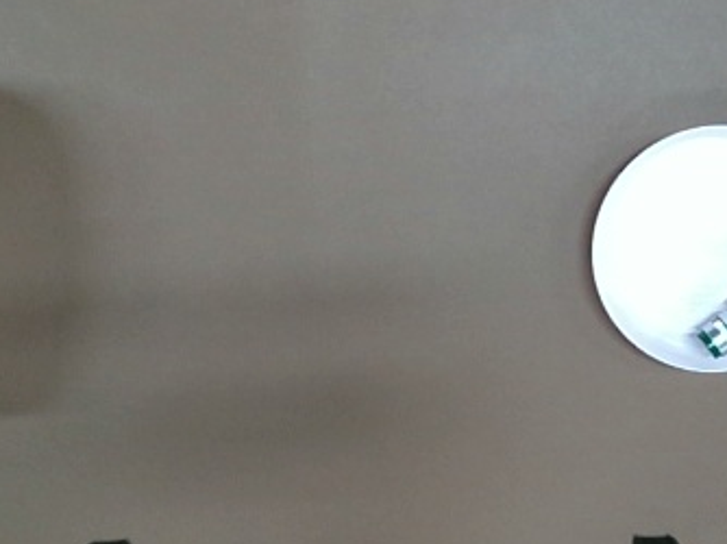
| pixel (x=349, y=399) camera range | 66 centimetres |
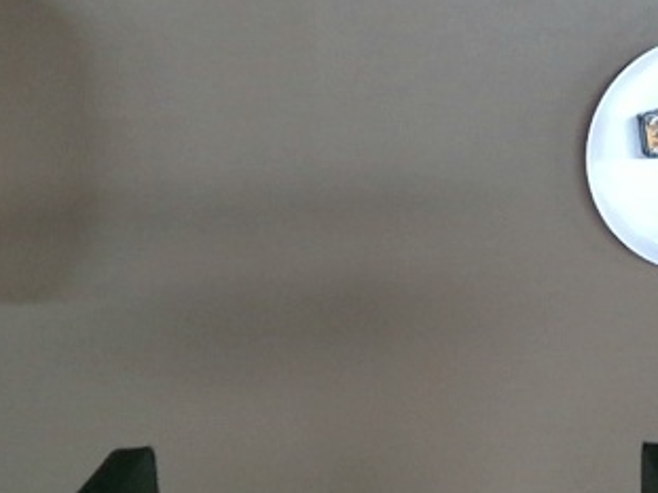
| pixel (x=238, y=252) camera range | 69 centimetres |
